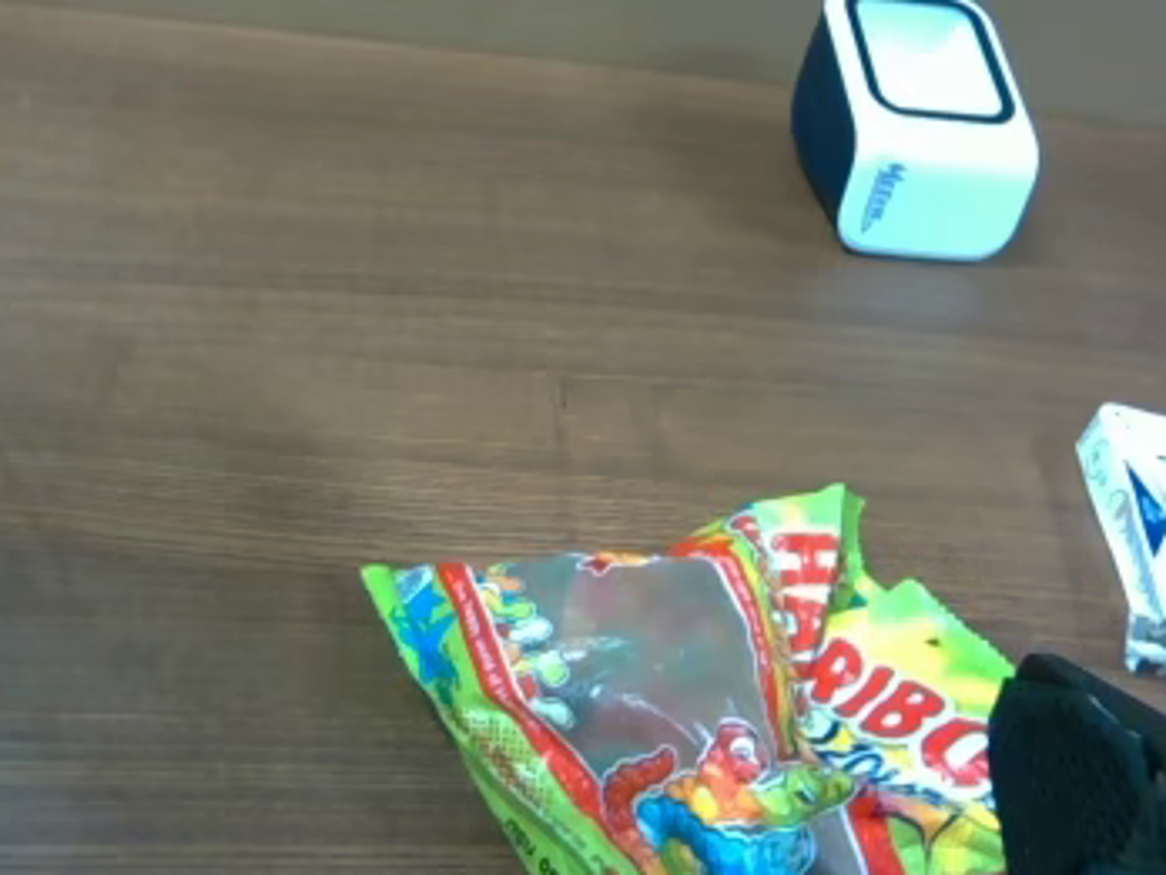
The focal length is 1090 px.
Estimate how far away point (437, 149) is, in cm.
53.8
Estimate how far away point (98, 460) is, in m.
0.359
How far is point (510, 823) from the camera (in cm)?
25.8
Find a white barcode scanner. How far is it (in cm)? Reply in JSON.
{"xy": [913, 122], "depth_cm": 48.5}
